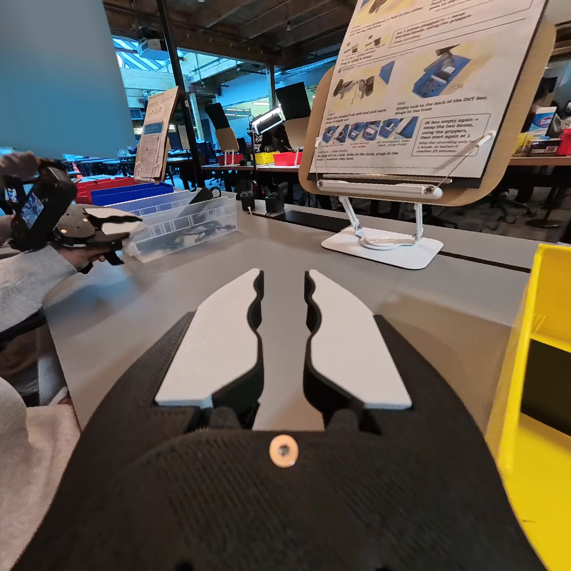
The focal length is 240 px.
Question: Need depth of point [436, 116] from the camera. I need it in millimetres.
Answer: That's 350 millimetres.

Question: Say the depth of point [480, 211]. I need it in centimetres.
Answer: 292.7 centimetres.

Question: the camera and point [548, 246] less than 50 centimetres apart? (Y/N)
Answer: Y.

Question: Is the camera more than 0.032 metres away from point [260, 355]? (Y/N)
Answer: Y.

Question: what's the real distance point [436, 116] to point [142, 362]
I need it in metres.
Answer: It's about 0.470 metres.

